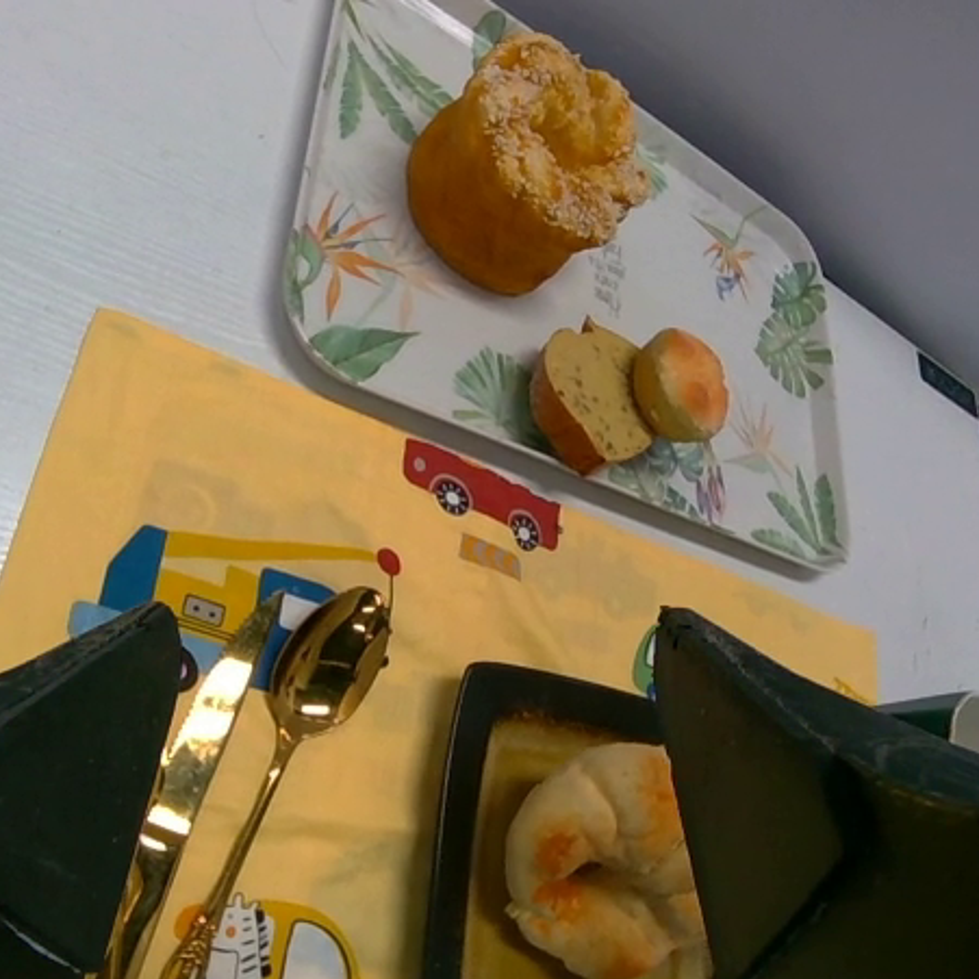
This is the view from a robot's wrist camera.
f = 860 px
Q: In a horizontally flipped copy of this image, which side of the dark green mug at 956,717 would the frilly orange cake at 522,159 be on, left or right?
(A) right (B) left
A: (A) right
Q: If a wiper moved leftward across the whole photo, which would it pass later, the dark green mug at 956,717 or the gold spoon at 320,663?
(A) the gold spoon (B) the dark green mug
A: (A) the gold spoon
Q: Compared with the right side of the image, does the left side show more or less of the leaf-print tray at 335,218?
(A) more (B) less
A: (A) more
Q: To slide the smaller roll at 682,383 toward the gold spoon at 320,663, which way should I push it, right or left, from the camera's view?
(A) left (B) right
A: (A) left
Q: Would the smaller roll at 682,383 take up less room on the table than the frilly orange cake at 522,159?
(A) no (B) yes
A: (B) yes
Q: From a fixed spot the same distance from both, which of the smaller roll at 682,383 or the frilly orange cake at 522,159 would need less zoom to fill the frame?
(A) the smaller roll (B) the frilly orange cake
A: (B) the frilly orange cake
